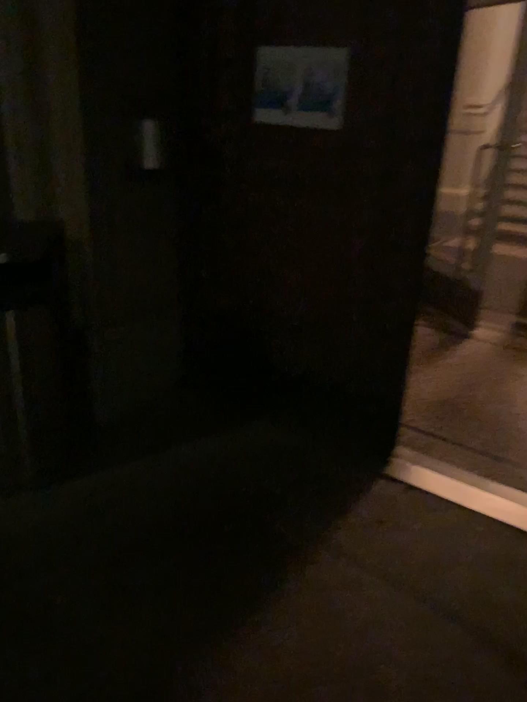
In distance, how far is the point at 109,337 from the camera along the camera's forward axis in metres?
2.85

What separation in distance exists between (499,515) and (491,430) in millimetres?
768

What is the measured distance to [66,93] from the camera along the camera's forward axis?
232 cm

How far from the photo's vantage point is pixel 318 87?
2330 mm

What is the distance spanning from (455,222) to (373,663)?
302cm

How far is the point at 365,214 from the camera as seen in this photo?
2.37m

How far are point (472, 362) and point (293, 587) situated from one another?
7.61 feet

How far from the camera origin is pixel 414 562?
2.12 m

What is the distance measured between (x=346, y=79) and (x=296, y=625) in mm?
1961

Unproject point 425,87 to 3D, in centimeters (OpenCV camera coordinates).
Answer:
(58, -91, 208)

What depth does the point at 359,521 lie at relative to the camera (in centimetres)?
232

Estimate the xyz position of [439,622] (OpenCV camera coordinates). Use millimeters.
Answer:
(570, 901, 1889)

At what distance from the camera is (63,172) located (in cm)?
243

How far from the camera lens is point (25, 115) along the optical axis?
2367 millimetres

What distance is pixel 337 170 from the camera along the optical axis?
2.39 meters

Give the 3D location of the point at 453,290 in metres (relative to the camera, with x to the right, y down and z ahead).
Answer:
(1.34, -0.37, 4.12)
